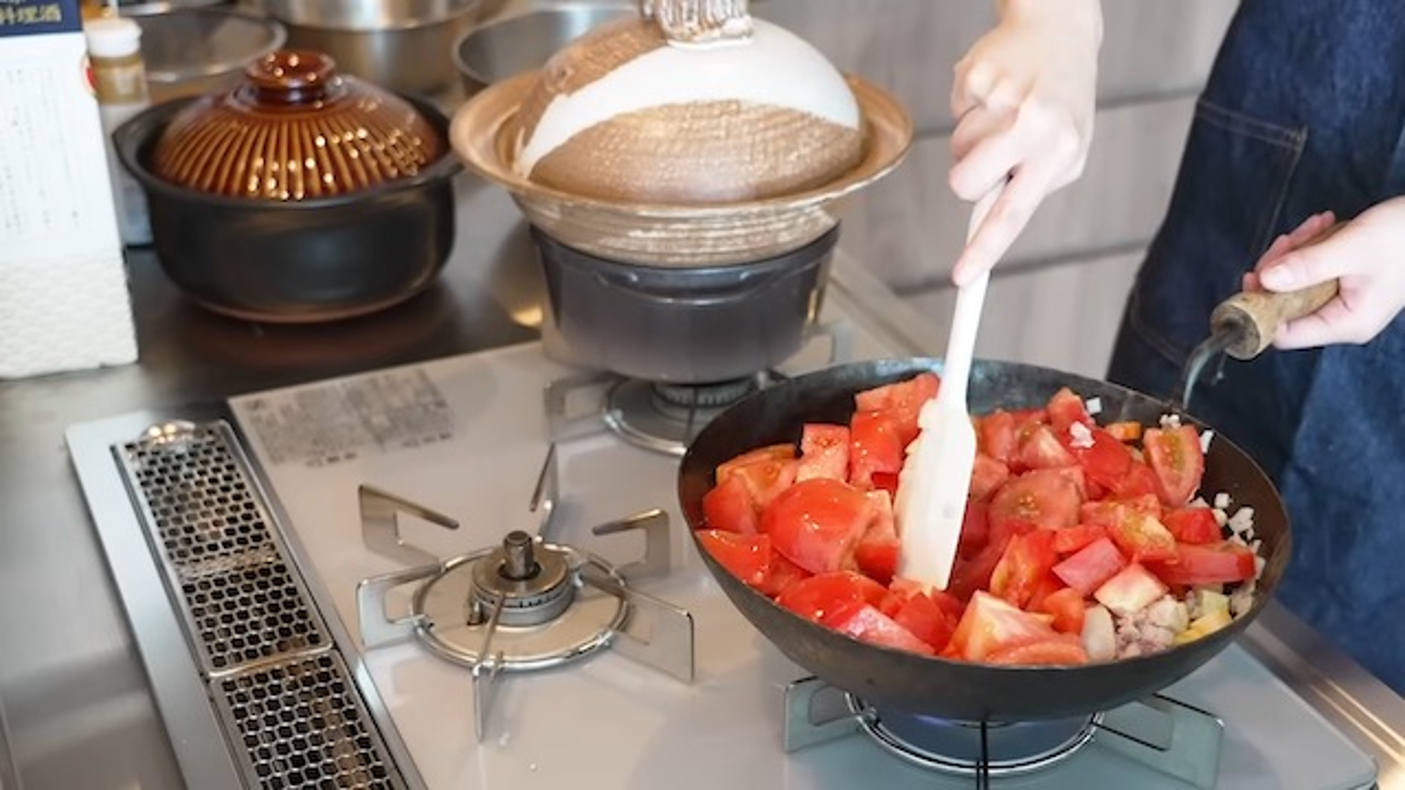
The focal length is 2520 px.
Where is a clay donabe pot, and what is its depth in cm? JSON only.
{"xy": [310, 224], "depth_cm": 157.0}
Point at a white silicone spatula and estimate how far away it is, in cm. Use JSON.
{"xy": [942, 448], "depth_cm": 125.5}
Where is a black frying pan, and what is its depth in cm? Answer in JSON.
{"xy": [938, 672], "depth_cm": 113.4}
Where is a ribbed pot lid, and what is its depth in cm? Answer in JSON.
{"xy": [295, 134], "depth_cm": 157.3}
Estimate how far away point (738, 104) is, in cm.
141.2
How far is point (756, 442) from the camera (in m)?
1.339
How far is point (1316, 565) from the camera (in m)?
1.641
